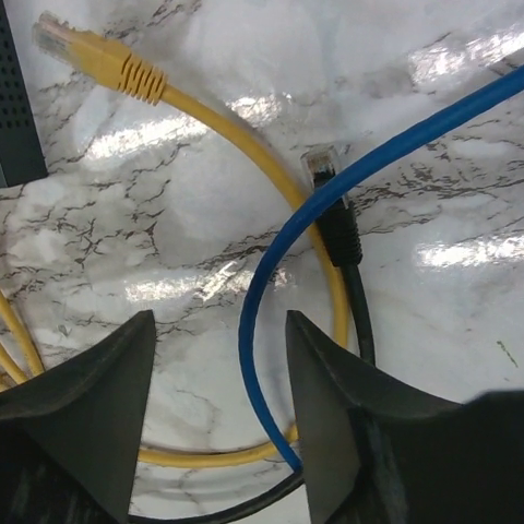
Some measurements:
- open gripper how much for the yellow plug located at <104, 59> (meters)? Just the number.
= 0.013
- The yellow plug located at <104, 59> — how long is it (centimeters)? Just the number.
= 4.5
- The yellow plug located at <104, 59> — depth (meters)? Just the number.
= 0.138
